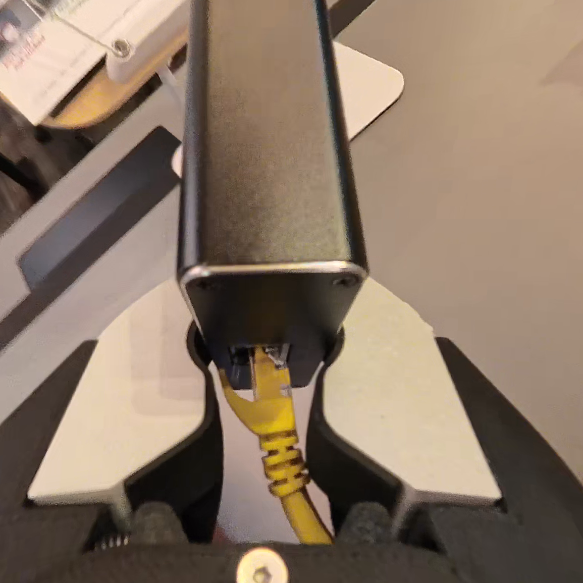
Q1. Estimate depth: the grey tabletop near (515, 230). Answer in inches. Digits only.
A1. 11.9

Q2. How far is the grey tabletop near (515, 230) from point (287, 427)? Answer in inches. Digits only.
A2. 10.8

Q3. Give me the depth of point (304, 167). Answer in inches. Digits only.
A3. 2.5

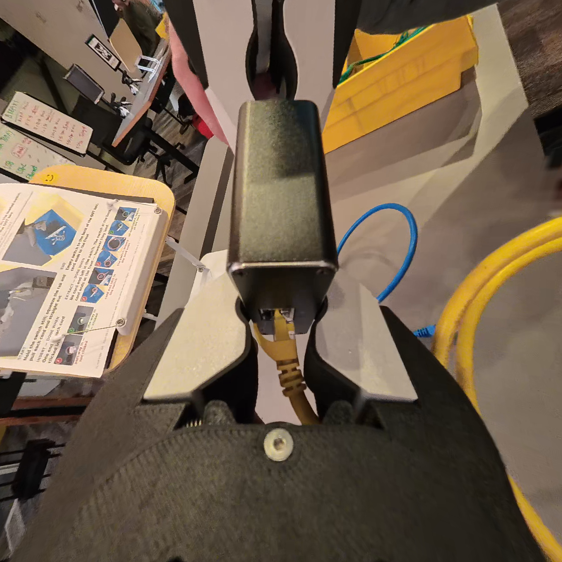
Q4. Estimate depth: the switch near (279, 188). Answer in inches. Digits only.
A4. 2.6

Q5. How far is the switch near (279, 188) from the yellow bin near (404, 85)? Answer in inches. Digits only.
A5. 15.7

Q6. Give me the depth of the yellow bin near (404, 85). Answer in inches. Digits only.
A6. 12.9

